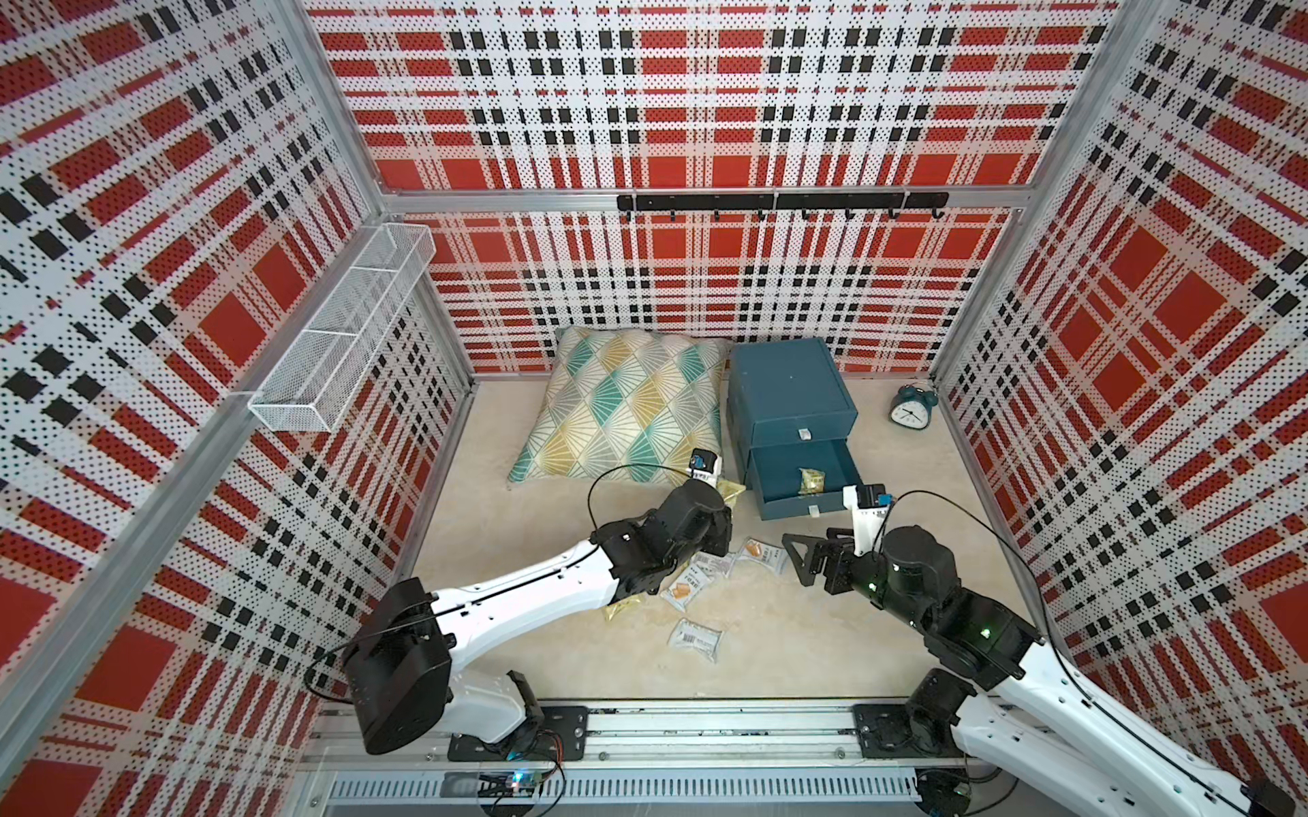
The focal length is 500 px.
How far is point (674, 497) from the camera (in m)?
0.591
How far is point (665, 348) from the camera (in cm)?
106.8
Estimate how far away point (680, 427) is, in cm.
95.6
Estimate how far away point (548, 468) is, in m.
0.945
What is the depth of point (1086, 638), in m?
0.833
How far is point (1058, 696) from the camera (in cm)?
47.6
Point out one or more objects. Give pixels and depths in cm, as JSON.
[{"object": "teal alarm clock", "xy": [911, 406], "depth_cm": 109.9}]
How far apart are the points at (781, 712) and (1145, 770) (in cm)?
45.1
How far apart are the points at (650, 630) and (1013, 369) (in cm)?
87.5
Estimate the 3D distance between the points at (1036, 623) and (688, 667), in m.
0.616
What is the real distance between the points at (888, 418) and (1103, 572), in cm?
46.6
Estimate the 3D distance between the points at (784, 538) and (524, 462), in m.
0.512
